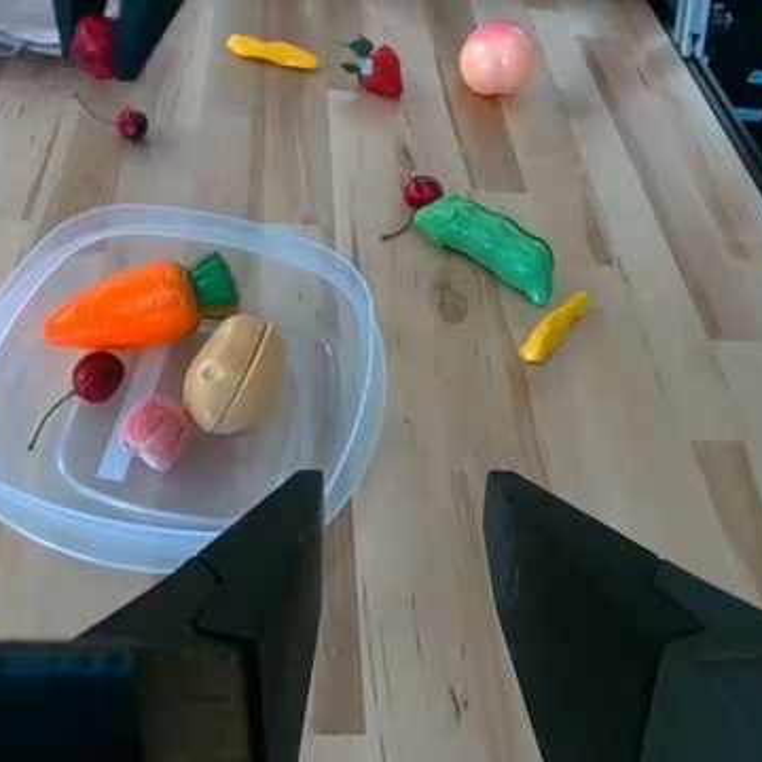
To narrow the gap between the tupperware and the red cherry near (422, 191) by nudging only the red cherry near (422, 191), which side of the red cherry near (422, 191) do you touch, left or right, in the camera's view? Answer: Right.
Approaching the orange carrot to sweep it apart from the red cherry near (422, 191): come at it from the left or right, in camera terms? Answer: Right.
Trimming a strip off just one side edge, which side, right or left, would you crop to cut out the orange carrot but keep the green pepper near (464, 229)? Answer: Left.
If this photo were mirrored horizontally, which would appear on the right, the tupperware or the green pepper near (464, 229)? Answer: The tupperware.
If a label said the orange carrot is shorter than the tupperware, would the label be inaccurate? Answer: No.
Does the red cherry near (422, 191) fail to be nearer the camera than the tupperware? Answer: Yes.
